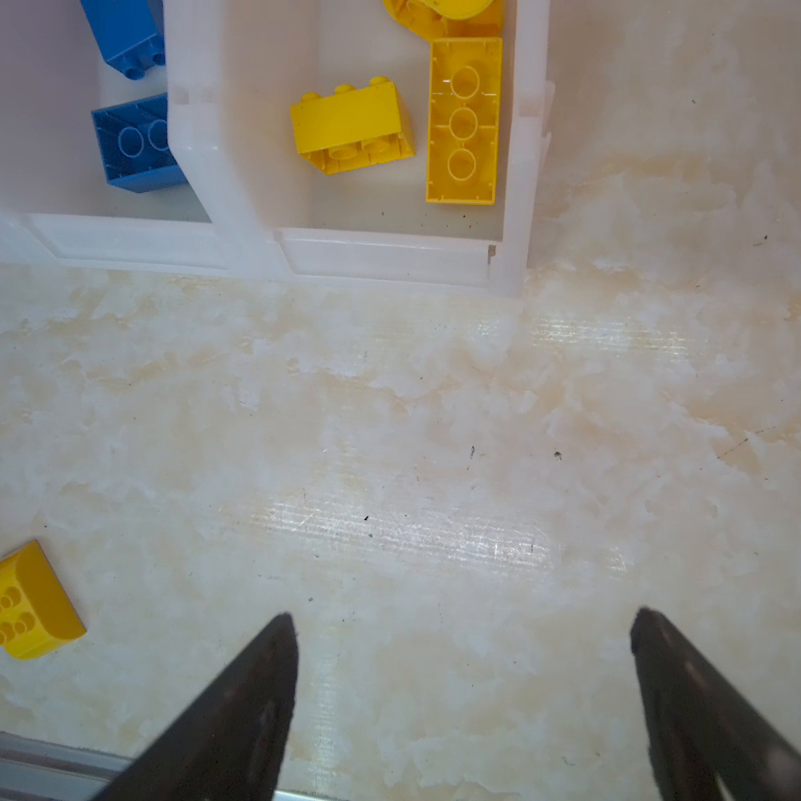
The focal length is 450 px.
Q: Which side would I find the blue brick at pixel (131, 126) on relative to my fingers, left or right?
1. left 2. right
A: 1.
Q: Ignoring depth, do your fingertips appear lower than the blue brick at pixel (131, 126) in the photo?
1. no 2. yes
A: 2.
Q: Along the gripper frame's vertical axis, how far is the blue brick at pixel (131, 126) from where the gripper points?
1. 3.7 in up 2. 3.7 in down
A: 1.
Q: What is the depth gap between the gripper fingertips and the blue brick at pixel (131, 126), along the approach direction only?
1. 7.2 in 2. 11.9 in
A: 1.
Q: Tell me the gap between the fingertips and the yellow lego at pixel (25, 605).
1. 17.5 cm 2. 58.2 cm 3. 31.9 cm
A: 3.
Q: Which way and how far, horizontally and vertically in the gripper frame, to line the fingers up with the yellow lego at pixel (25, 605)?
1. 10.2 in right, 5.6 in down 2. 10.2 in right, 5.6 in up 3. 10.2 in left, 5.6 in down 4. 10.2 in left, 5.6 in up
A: 3.
